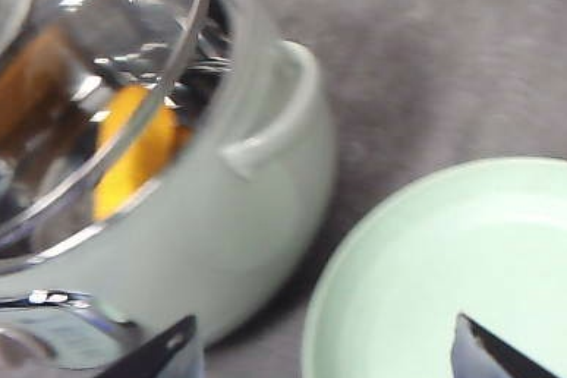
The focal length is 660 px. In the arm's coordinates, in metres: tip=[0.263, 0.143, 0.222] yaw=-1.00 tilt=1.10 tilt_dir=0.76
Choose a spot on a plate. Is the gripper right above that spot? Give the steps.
Plate: at (538, 324)
Where the gripper would land: below the picture
Offset right in the picture ≈ 0.042 m
Offset up in the picture ≈ 0.100 m
Picture right, in the arm's axes = (cos(yaw), sin(yaw)) = (cos(-1.00), sin(-1.00)) = (0.540, -0.841)
Picture up, in the arm's axes = (-sin(yaw), cos(yaw)) = (0.841, 0.540)
Move = offset right × picture right + offset up × picture up = 0.042 × (0.540, -0.841) + 0.100 × (0.841, 0.540) = (0.107, 0.019) m
Goal = tip + move = (0.263, 0.143) + (0.107, 0.019) = (0.370, 0.162) m
Length of the move = √(0.107² + 0.019²) = 0.109 m
Lined up (within 0.02 m)? 0.109 ≥ 0.02, so no
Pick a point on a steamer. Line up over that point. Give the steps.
Steamer: at (258, 220)
Where the gripper would land: below the picture
Offset right in the picture ≈ -0.084 m
Offset up in the picture ≈ 0.148 m
Picture right, in the arm's axes = (cos(yaw), sin(yaw)) = (cos(-1.00), sin(-1.00)) = (0.540, -0.841)
Picture up, in the arm's axes = (-sin(yaw), cos(yaw)) = (0.841, 0.540)
Move = offset right × picture right + offset up × picture up = -0.084 × (0.540, -0.841) + 0.148 × (0.841, 0.540) = (0.079, 0.151) m
Goal = tip + move = (0.263, 0.143) + (0.079, 0.151) = (0.342, 0.294) m
Length of the move = √(0.079² + 0.151²) = 0.170 m
Already lined up (within 0.02 m)? 0.170 ≥ 0.02, so no
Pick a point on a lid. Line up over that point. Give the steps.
Lid: at (38, 75)
Where the gripper would land: below the picture
Offset right in the picture ≈ -0.224 m
Offset up in the picture ≈ 0.265 m
Picture right, in the arm's axes = (cos(yaw), sin(yaw)) = (cos(-1.00), sin(-1.00)) = (0.540, -0.841)
Picture up, in the arm's axes = (-sin(yaw), cos(yaw)) = (0.841, 0.540)
Move = offset right × picture right + offset up × picture up = -0.224 × (0.540, -0.841) + 0.265 × (0.841, 0.540) = (0.102, 0.331) m
Goal = tip + move = (0.263, 0.143) + (0.102, 0.331) = (0.365, 0.474) m
Length of the move = √(0.102² + 0.331²) = 0.346 m
Already lined up (within 0.02 m)? 0.346 ≥ 0.02, so no
